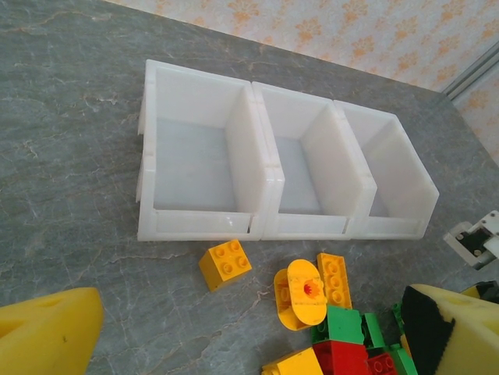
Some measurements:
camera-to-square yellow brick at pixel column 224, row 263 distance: 273 mm
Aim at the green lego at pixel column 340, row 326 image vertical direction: down
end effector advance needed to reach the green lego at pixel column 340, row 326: 138 mm
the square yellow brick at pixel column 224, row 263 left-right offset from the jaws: left: 23 mm
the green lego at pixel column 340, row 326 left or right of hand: right
